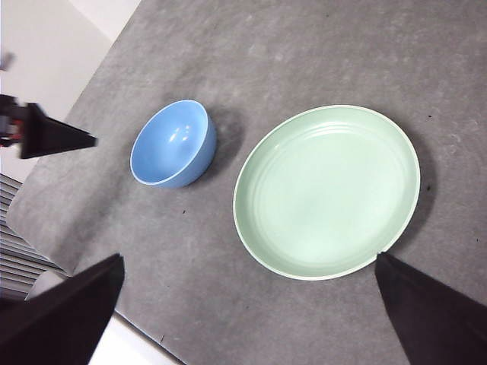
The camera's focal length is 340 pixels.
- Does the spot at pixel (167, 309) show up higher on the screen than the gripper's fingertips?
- No
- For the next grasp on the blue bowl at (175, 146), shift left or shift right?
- Left
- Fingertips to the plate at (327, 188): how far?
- 0.262 m
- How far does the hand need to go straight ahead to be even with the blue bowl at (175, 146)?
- 0.402 m
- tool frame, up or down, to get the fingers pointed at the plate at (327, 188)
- Down
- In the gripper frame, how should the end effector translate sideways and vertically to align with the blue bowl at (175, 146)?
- Left: 0.113 m, down: 0.067 m
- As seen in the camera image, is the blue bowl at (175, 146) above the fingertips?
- Yes
